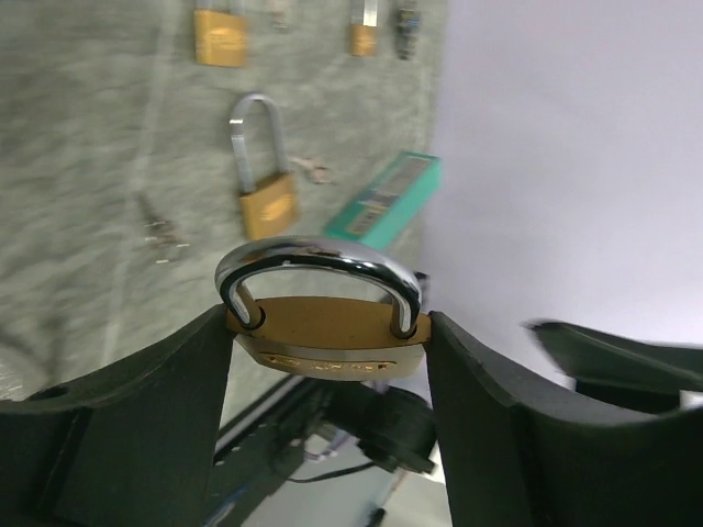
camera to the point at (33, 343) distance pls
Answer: About 24.1 centimeters.
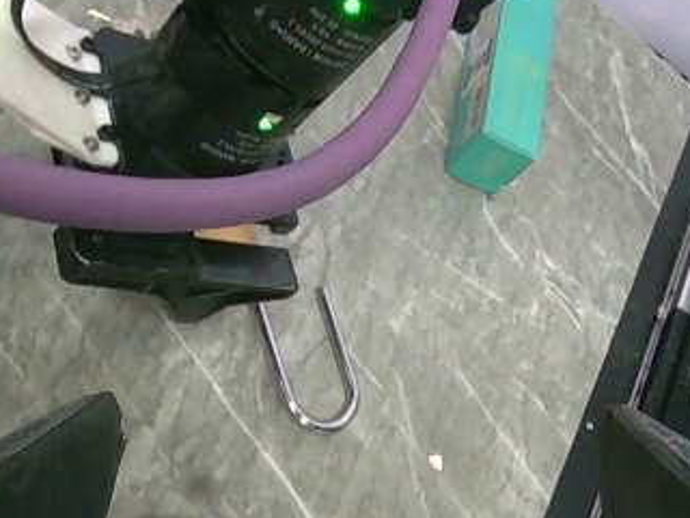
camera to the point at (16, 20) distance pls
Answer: About 28.6 centimeters.
